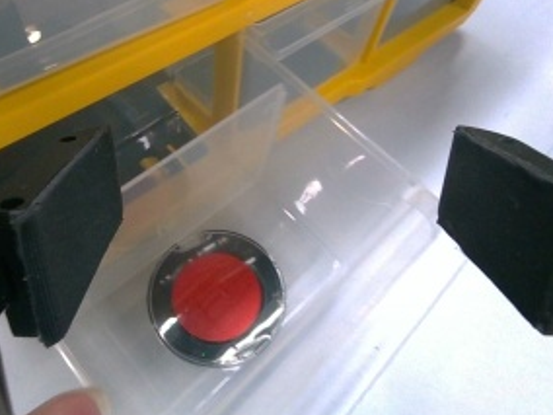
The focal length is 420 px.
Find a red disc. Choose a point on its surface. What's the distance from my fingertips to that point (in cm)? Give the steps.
Where the fingertips would meet: pixel (271, 168), depth ≈ 10.8 cm
Red disc: pixel (217, 287), depth ≈ 19.8 cm
Forward = object depth - fingertip depth = 19.8 - 10.8 = 9.0 cm
Right of the fingertips ≈ -2.2 cm
Down from the fingertips ≈ 5.1 cm
Straight-line distance = sqrt(forward^2 + right^2 + down^2) = sqrt(9.0^2 + (-2.2)^2 + 5.1^2) = 10.6 cm
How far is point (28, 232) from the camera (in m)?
0.07
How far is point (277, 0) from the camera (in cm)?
17.6
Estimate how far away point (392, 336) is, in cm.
22.1
